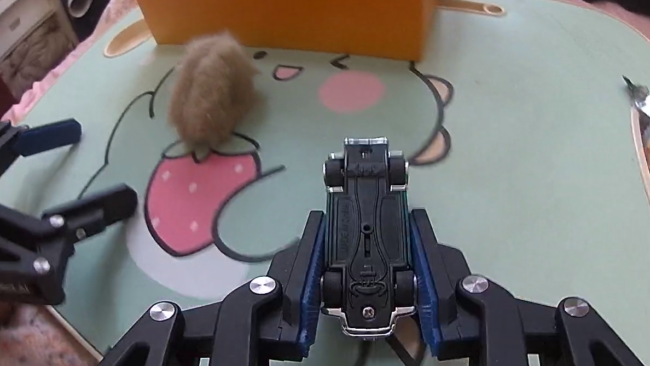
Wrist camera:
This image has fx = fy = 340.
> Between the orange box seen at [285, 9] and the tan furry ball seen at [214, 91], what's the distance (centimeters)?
8
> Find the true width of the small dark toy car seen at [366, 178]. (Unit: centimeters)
3
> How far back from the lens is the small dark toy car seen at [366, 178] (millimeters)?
115
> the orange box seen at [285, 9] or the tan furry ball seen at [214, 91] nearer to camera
tan furry ball
